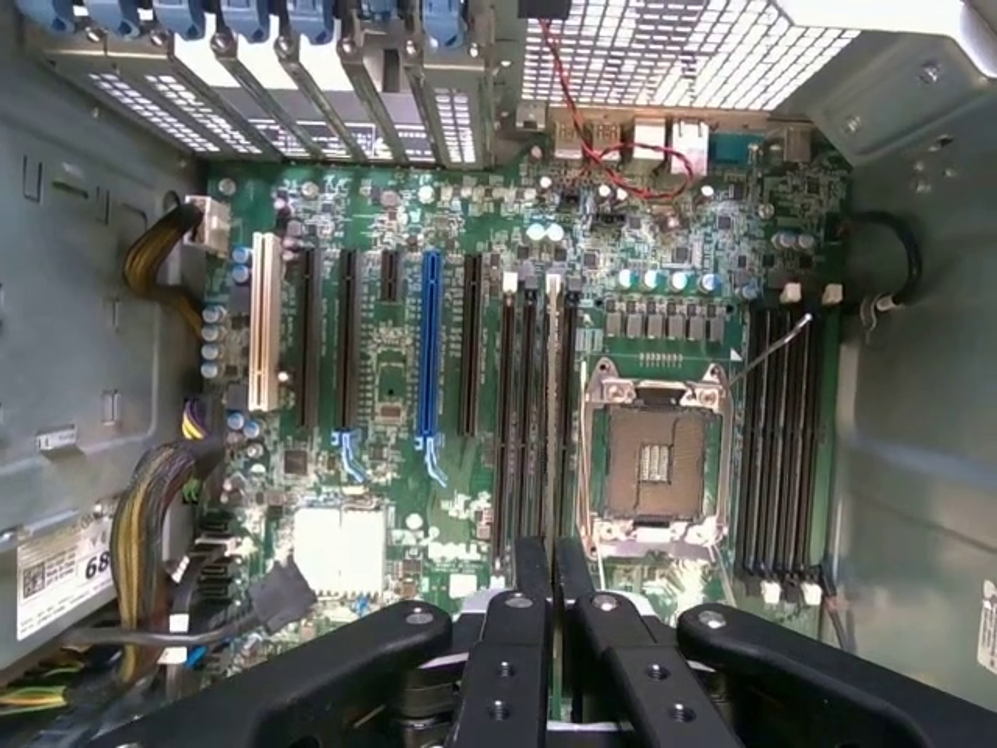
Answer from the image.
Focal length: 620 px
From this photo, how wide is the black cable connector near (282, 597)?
About 2.3 cm
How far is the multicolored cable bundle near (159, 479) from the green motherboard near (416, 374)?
About 12.3 cm
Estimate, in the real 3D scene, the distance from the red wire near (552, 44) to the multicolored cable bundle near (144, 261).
About 17.4 cm
